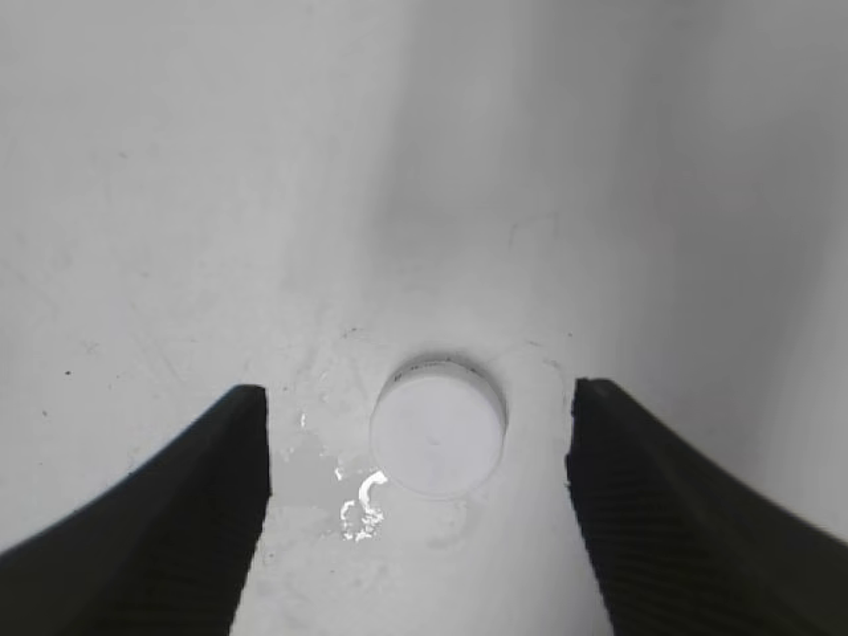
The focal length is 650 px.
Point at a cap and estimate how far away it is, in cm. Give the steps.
Pixel: (437, 432)
Opposite edges: (413, 491), (467, 360)
Size in the image = sqrt((467 - 413)**2 + (491 - 360)**2) = 142 px
True size ~ 4.0 cm
Distance from the camera = focal length * true size / size in the image = 650 * 4.0 / 142 = 18.3 cm
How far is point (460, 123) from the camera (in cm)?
17.8
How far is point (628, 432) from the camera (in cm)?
9.6
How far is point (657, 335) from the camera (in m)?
0.181
